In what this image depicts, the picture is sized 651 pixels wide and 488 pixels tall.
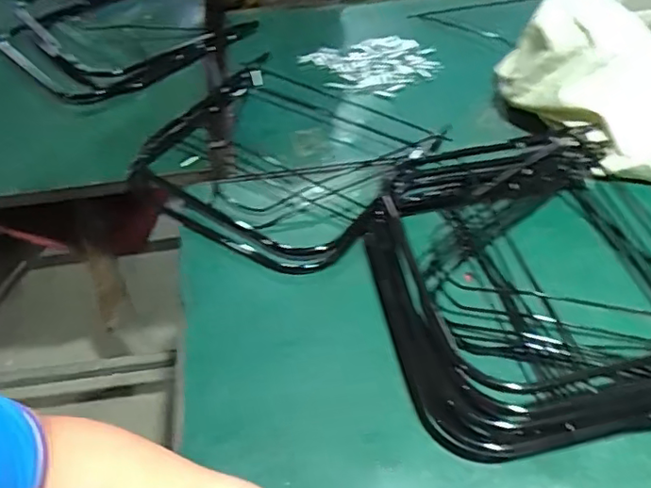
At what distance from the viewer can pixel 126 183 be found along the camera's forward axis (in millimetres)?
954

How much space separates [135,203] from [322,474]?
536mm

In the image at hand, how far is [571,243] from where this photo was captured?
82.4 cm

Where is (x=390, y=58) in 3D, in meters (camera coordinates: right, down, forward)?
(0.123, -0.353, 1.155)

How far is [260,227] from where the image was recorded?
88.5 cm

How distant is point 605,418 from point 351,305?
321mm

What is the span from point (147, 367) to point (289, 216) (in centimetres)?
61.3

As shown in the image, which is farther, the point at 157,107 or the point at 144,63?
the point at 144,63

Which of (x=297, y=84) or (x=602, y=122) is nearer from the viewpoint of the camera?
(x=602, y=122)

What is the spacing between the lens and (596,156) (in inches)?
35.44

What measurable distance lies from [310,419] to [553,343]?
0.29 m

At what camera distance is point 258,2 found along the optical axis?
1.39m

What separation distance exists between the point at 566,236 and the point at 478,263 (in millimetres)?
124

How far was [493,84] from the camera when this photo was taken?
111.5 centimetres

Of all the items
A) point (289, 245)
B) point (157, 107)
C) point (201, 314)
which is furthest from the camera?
point (157, 107)

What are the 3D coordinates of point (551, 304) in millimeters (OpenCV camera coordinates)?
(259, 70, 695)

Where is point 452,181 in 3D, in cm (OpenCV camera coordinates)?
(18.4, -9.1, 87.8)

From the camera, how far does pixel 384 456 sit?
648 mm

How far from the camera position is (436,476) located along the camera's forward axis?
2.064ft

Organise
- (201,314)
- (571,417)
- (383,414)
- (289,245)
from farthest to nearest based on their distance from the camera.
(289,245) > (201,314) > (383,414) > (571,417)

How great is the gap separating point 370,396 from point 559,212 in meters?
0.39

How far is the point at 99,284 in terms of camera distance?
1.20 meters

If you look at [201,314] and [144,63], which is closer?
[201,314]
